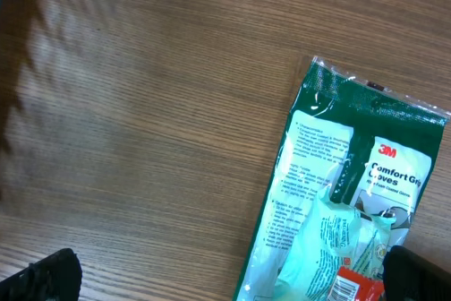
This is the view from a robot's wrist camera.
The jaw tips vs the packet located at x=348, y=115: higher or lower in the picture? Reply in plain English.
In the picture, the jaw tips appear lower than the packet located at x=348, y=115.
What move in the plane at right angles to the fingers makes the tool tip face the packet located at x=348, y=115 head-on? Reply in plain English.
For a straight-on approach to the packet located at x=348, y=115, shift the end effector 9.8 cm to the right and 0.0 cm up.
